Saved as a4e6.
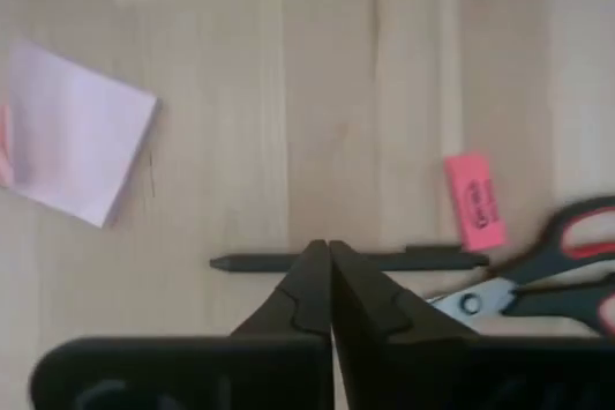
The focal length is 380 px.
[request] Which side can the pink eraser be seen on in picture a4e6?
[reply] right
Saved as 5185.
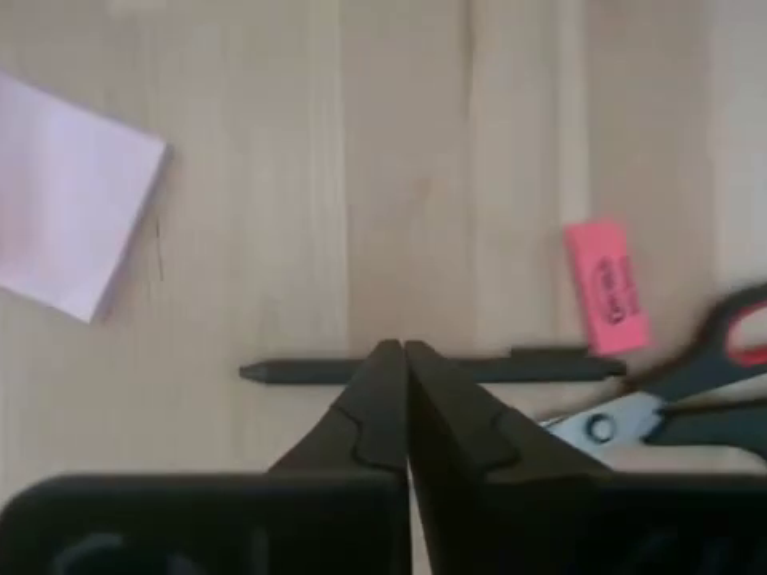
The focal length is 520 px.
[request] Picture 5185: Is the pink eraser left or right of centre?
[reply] right
